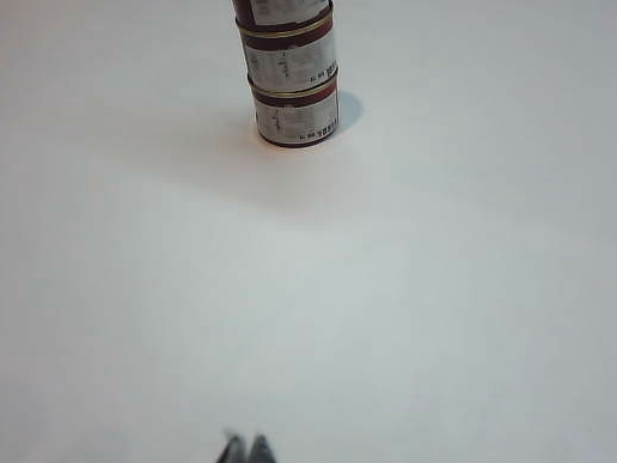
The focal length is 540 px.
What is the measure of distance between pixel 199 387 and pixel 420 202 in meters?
0.146

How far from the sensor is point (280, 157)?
12.78 inches

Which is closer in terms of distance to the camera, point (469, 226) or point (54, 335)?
point (54, 335)

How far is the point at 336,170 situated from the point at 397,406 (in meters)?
0.147

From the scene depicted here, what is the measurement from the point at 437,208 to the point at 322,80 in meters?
0.097

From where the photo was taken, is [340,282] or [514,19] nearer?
[340,282]

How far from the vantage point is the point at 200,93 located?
38.4 centimetres

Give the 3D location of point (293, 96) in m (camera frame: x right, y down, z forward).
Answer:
(-0.008, -0.076, 0.307)

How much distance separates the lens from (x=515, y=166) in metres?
0.302

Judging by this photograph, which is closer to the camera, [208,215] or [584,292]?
[584,292]

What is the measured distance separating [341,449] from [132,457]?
0.249ft

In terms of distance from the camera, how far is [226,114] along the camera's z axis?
36.2cm

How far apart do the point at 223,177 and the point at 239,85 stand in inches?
4.14

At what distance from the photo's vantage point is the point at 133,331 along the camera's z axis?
9.37 inches

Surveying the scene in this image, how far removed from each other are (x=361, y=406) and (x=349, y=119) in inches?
7.80

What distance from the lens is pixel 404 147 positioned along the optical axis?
322 millimetres

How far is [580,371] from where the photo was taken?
0.691 feet

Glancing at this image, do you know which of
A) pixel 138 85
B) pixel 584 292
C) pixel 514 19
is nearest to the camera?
pixel 584 292

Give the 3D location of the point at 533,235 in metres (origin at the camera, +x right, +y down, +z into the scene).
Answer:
(0.108, 0.002, 0.264)

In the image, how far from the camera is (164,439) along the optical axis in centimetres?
20.2

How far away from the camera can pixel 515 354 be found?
0.714ft

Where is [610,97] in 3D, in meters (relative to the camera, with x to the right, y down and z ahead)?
(0.189, -0.084, 0.345)

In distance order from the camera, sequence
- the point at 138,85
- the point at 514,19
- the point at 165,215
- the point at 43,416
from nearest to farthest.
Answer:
1. the point at 43,416
2. the point at 165,215
3. the point at 138,85
4. the point at 514,19
